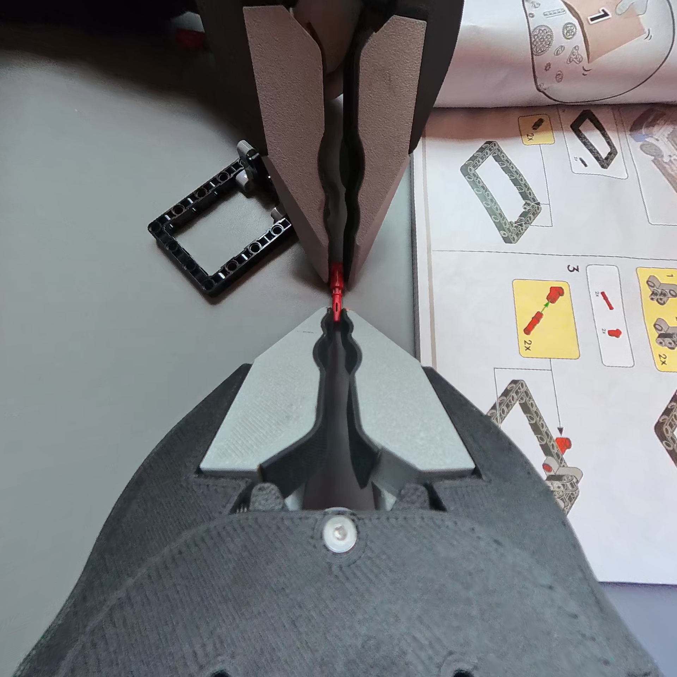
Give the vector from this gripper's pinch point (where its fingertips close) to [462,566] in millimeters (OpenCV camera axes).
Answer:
(20, 51, -107)

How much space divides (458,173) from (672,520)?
20.0cm

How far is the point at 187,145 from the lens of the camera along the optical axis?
0.180m

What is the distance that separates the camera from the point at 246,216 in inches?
6.63

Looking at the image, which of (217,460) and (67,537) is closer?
(217,460)

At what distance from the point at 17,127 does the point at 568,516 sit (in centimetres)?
38.1

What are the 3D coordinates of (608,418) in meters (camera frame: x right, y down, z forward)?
(0.131, 0.039, 0.137)

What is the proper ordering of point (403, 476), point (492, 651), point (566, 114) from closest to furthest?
point (492, 651) → point (403, 476) → point (566, 114)

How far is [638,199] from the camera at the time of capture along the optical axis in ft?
0.540

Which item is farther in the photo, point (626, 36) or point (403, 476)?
point (626, 36)

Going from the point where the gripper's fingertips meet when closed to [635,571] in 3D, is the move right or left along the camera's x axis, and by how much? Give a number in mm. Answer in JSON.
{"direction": "right", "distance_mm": 129}

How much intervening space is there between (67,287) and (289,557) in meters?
0.192

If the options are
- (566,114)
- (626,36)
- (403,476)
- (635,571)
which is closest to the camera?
(403,476)

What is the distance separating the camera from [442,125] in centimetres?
17.7

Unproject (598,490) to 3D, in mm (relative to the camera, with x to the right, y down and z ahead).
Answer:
(119, 70, 130)

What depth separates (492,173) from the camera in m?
0.169

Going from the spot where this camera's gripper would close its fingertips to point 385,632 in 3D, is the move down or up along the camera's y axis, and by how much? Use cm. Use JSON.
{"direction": "down", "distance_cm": 5.5}

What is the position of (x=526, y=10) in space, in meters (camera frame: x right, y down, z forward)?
(0.097, -0.168, 0.146)

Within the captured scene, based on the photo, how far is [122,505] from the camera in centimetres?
5.7

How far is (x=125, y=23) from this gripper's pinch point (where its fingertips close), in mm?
266

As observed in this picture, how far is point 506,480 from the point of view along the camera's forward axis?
0.062 m

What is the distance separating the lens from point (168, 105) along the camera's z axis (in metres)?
0.187

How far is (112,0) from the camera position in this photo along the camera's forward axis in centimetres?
19.3

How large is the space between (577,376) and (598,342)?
0.022 metres

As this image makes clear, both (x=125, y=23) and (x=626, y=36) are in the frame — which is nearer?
(x=626, y=36)

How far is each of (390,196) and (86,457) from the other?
0.627ft

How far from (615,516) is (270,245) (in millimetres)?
210
